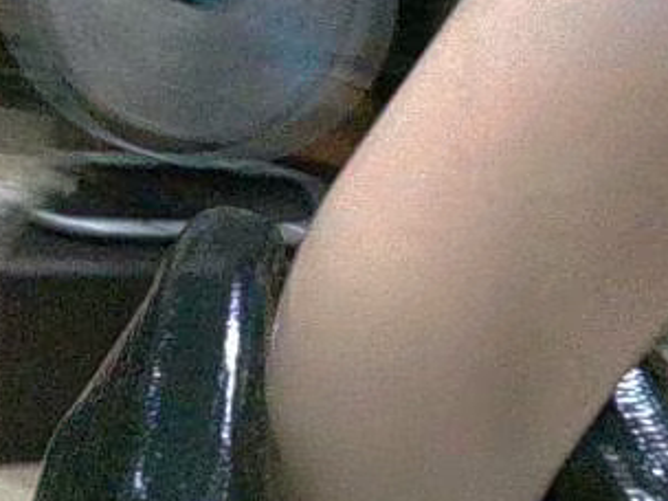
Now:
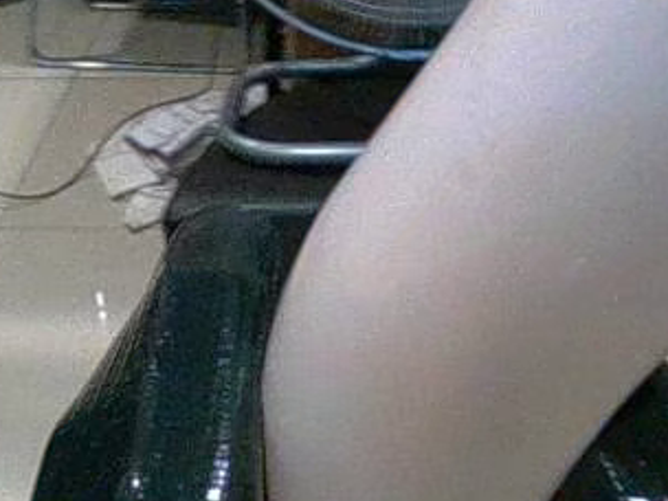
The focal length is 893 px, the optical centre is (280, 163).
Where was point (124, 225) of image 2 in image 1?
out of view
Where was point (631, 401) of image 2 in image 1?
on the gripper
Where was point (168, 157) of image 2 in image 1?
out of view
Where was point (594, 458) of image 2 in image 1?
on the gripper
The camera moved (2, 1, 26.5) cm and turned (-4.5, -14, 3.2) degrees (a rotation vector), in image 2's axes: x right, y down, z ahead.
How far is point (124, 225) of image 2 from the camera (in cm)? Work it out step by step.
In image 1: out of view, so can't triangulate
Depth by eye ≈ 117.3 cm
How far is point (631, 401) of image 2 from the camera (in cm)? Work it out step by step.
In image 1: it moves with the camera, so can't triangulate
Depth by eye ≈ 6.2 cm
